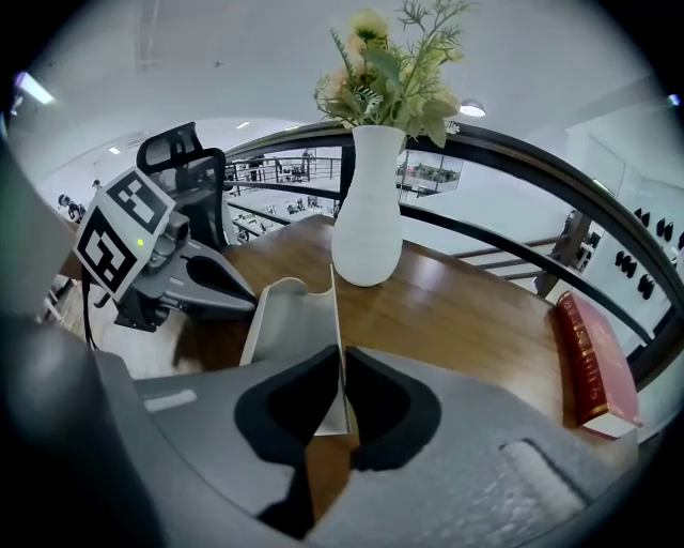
**Say the depth of the surface at column 322, row 188. Use a full sentence.**
The photo places the surface at column 322, row 188 at a depth of 56.3cm.

**Say whether the surface at column 271, row 278 sits closer to the lens than the surface at column 211, row 204 does. Return a boolean.**
True

**How far off is the surface at column 450, row 283 from whoever took this picture? Use a full sentence.**
The surface at column 450, row 283 has a depth from the camera of 25.4cm.

